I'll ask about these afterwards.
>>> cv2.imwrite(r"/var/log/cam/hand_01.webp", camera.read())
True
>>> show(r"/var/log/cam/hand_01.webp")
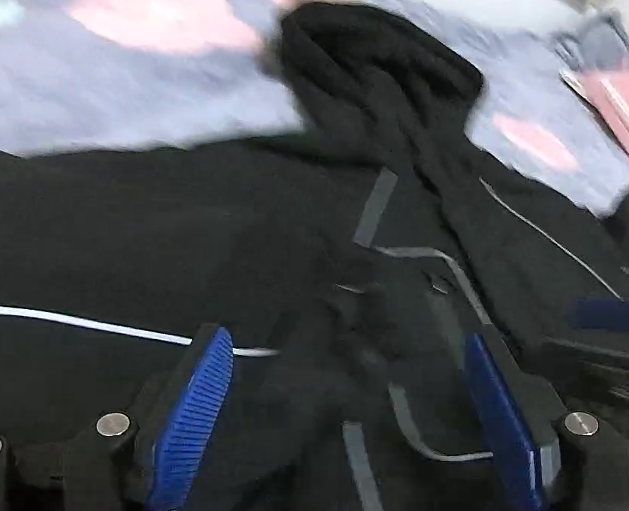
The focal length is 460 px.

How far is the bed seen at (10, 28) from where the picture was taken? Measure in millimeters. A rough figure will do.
361 millimetres
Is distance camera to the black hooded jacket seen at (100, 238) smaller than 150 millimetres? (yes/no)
no
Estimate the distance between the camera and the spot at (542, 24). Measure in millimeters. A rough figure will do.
994 millimetres
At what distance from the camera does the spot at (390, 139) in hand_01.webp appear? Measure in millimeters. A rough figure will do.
410 millimetres
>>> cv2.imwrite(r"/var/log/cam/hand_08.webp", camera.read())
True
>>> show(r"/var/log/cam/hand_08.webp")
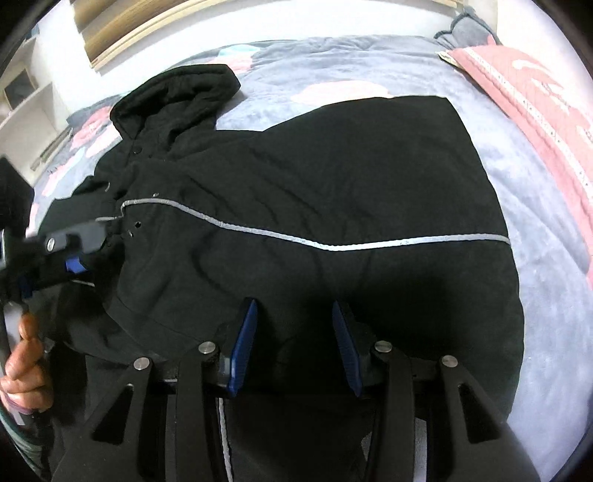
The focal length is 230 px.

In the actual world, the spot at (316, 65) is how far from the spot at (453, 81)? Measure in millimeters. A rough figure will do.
306 millimetres
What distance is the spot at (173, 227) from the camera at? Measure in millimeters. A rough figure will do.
129 millimetres
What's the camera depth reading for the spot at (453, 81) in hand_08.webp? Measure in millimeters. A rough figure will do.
300 millimetres
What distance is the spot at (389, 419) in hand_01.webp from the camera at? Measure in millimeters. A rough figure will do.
225 millimetres
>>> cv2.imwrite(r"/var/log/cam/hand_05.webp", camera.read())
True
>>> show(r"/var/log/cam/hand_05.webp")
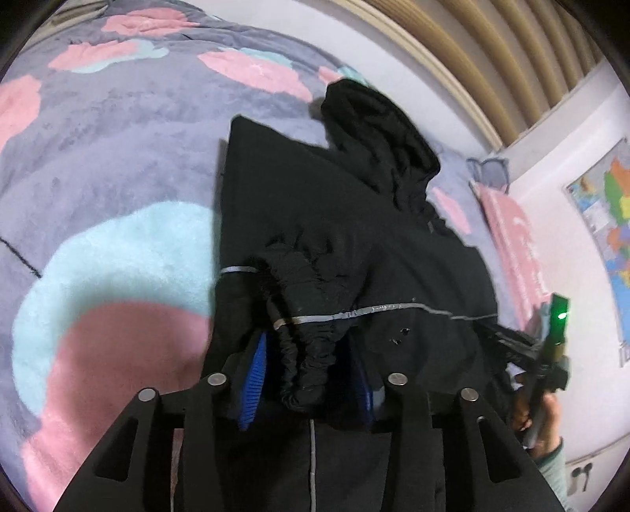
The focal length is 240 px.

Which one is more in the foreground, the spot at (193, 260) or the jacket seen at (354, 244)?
the spot at (193, 260)
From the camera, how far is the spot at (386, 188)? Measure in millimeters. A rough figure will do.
299 millimetres
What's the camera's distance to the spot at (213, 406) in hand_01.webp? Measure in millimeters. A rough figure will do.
103 millimetres
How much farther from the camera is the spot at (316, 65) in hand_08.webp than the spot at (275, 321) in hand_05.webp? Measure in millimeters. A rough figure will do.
262 millimetres
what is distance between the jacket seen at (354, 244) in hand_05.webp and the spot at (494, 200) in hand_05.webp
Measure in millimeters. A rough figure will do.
916 millimetres
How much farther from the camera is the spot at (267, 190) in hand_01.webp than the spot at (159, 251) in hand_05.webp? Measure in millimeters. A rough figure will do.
189 millimetres
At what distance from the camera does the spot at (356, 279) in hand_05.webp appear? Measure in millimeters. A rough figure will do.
164 millimetres
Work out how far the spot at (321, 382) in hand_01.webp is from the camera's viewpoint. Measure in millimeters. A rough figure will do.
228 millimetres
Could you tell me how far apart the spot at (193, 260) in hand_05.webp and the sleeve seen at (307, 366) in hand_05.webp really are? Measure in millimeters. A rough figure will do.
93 millimetres
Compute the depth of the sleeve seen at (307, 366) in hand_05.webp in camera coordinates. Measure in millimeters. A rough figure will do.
104 millimetres
